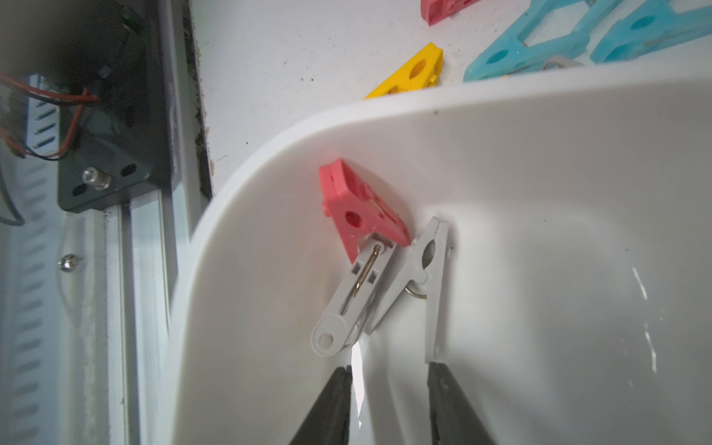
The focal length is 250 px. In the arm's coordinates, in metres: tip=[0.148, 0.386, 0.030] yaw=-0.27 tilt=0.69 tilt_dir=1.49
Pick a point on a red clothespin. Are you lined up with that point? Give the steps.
Red clothespin: at (362, 215)
Going straight down, the gripper lands at: (383, 362)
Error right in the picture ≈ -0.004 m
Error up in the picture ≈ 0.052 m
Picture right, in the arm's axes = (cos(yaw), sin(yaw)) = (cos(-0.27), sin(-0.27)) = (0.964, -0.267)
Picture up, in the arm's axes = (-sin(yaw), cos(yaw)) = (0.267, 0.964)
Move = error right × picture right + error up × picture up = -0.004 × (0.964, -0.267) + 0.052 × (0.267, 0.964) = (0.010, 0.051) m
Target = tip + move = (0.148, 0.386) + (0.010, 0.051) = (0.158, 0.437) m
Distance to move = √(0.010² + 0.051²) = 0.052 m
Lined up (within 0.02 m)? 0.052 ≥ 0.02, so no
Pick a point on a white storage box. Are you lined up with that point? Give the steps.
White storage box: at (604, 297)
Going straight down, the gripper lands at: (383, 362)
Error right in the picture ≈ 0.086 m
Error up in the picture ≈ 0.027 m
Picture right, in the arm's axes = (cos(yaw), sin(yaw)) = (cos(-0.27), sin(-0.27)) = (0.964, -0.267)
Picture up, in the arm's axes = (-sin(yaw), cos(yaw)) = (0.267, 0.964)
Move = error right × picture right + error up × picture up = 0.086 × (0.964, -0.267) + 0.027 × (0.267, 0.964) = (0.090, 0.003) m
Target = tip + move = (0.148, 0.386) + (0.090, 0.003) = (0.238, 0.389) m
Distance to move = √(0.090² + 0.003²) = 0.090 m
Lined up (within 0.02 m)? 0.090 ≥ 0.02, so no
